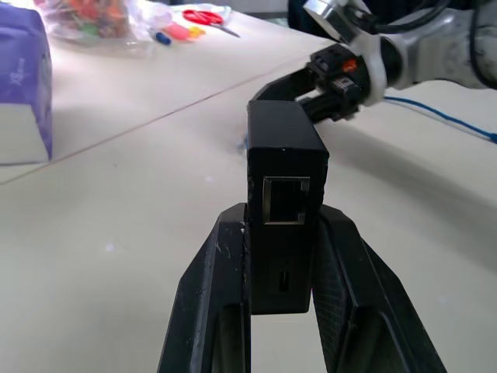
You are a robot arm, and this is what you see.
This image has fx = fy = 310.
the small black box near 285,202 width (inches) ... 0.7
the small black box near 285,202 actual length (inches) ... 2.7
